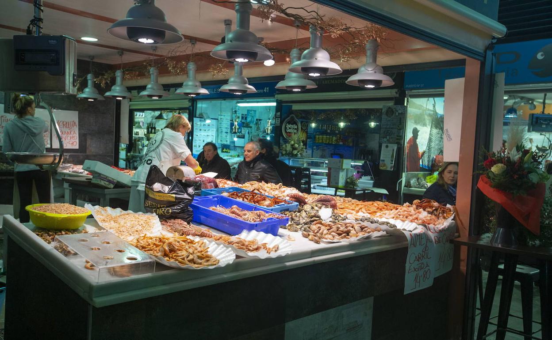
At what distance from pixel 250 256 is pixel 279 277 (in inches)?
11.7

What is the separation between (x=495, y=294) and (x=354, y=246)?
3556 millimetres

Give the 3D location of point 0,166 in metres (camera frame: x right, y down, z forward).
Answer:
(-5.86, -0.07, 9.10)

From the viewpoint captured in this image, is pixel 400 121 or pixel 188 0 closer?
pixel 188 0

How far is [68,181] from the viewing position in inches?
282

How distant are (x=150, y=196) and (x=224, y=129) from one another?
714 centimetres

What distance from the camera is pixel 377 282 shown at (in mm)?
3514

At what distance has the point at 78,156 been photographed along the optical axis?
35.6 feet

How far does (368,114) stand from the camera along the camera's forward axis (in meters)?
7.70

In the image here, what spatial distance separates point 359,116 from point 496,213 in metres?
4.39

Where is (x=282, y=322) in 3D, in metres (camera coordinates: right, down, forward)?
(0.04, 1.02, 2.85)

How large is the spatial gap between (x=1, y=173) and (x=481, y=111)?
9314 mm

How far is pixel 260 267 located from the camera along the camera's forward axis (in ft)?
8.84

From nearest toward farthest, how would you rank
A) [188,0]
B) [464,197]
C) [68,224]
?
[68,224], [464,197], [188,0]

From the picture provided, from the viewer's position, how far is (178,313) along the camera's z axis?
2.34 m

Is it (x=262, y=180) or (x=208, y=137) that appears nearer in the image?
(x=262, y=180)

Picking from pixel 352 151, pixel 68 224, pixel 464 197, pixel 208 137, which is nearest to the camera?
pixel 68 224

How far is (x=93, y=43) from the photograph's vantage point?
8539 mm

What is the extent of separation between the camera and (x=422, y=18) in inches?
131

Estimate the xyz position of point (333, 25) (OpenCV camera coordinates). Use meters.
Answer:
(0.72, -1.80, 5.34)

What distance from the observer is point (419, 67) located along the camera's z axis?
6562 millimetres

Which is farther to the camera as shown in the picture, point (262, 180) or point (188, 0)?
point (262, 180)

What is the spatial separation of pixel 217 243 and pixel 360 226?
1390 mm
